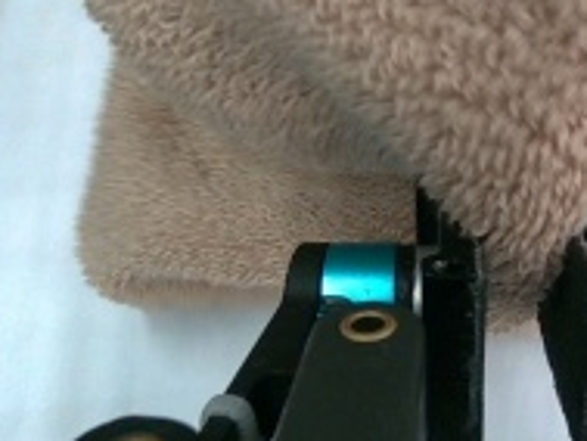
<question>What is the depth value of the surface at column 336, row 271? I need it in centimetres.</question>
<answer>8 centimetres</answer>
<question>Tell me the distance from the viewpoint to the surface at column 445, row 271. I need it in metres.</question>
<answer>0.08 metres</answer>
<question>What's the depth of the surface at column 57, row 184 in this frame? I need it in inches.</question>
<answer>7 inches</answer>
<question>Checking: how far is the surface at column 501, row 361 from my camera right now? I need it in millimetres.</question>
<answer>142 millimetres</answer>
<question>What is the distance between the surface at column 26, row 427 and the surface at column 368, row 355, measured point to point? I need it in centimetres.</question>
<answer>12 centimetres</answer>
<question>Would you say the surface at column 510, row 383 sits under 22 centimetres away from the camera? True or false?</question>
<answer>true</answer>
